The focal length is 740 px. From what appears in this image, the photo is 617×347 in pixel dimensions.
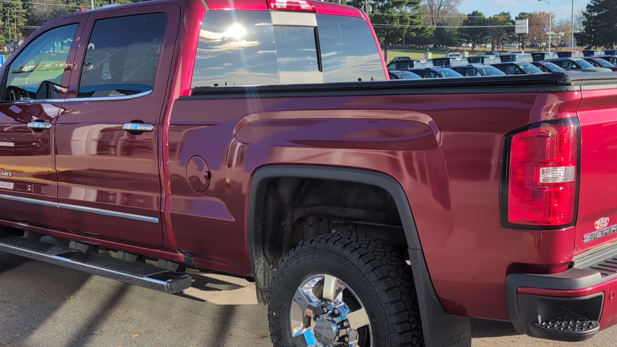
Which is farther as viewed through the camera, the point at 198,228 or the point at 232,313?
the point at 232,313

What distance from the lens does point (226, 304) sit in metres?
5.52

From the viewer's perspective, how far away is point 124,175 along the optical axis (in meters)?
4.54

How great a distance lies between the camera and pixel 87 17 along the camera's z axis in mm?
5046

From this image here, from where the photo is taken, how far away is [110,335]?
4.86m

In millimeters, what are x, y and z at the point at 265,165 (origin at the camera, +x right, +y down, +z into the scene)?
(-218, -41, 3761)

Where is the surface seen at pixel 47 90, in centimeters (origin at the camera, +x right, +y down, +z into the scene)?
(-183, -58, 527)

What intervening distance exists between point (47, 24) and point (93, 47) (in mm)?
582

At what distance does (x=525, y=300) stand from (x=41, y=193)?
12.0 feet

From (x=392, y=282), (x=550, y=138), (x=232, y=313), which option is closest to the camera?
(x=550, y=138)

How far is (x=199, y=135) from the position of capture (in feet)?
13.4

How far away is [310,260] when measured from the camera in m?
3.56

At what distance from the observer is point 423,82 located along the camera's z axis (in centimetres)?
309

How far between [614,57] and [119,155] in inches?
1375

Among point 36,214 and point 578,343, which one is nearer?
point 578,343

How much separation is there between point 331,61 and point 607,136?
259cm

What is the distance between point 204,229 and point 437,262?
1.53 m

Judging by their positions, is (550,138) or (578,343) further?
(578,343)

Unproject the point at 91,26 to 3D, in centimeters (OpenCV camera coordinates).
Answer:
(-143, -97, 499)

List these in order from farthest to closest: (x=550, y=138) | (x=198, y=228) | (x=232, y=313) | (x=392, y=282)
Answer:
(x=232, y=313) → (x=198, y=228) → (x=392, y=282) → (x=550, y=138)

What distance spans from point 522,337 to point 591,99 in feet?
7.46

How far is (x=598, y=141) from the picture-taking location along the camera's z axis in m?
2.95

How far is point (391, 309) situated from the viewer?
10.8ft
